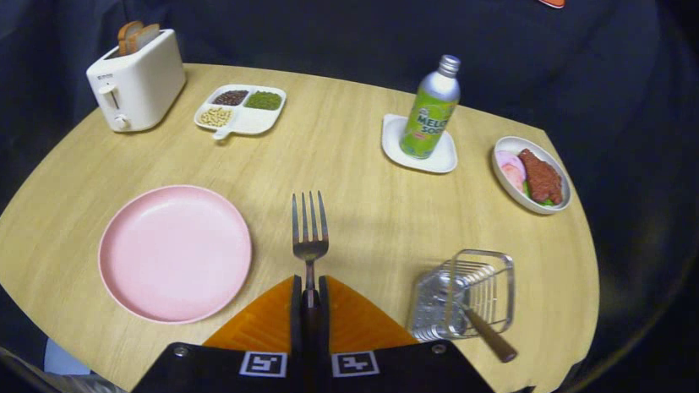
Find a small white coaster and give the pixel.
<437, 161>
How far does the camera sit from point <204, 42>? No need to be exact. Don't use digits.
twenty-five inches
